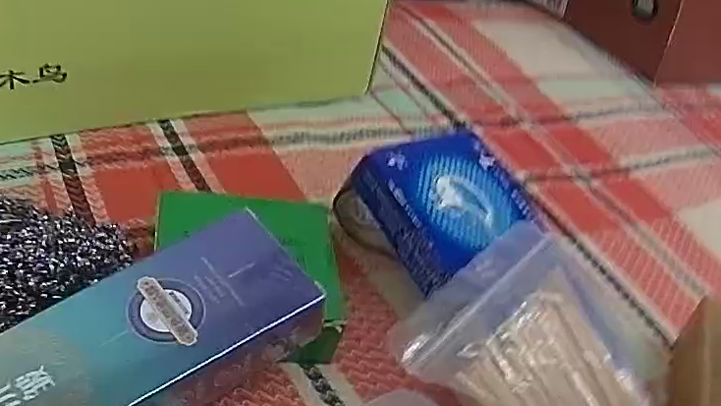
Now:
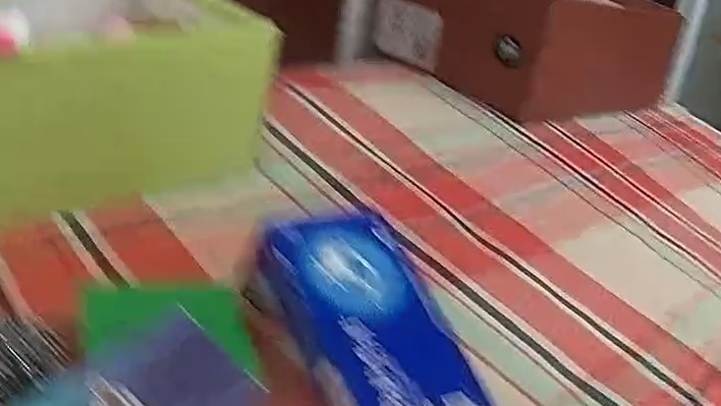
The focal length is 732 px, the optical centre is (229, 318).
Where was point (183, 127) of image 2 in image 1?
[293, 41]
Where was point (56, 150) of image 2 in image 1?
[154, 53]
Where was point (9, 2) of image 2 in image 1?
out of view
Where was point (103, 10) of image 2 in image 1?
out of view
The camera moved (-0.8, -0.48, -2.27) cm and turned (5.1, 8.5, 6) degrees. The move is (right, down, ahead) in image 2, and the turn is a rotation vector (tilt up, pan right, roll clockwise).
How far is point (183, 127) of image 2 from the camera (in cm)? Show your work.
In image 1: (293, 41)
Lens distortion: too large to triangulate
Depth ≈ 35.6 cm
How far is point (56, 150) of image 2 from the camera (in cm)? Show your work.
In image 1: (154, 53)
Lens distortion: too large to triangulate
Depth ≈ 32.4 cm
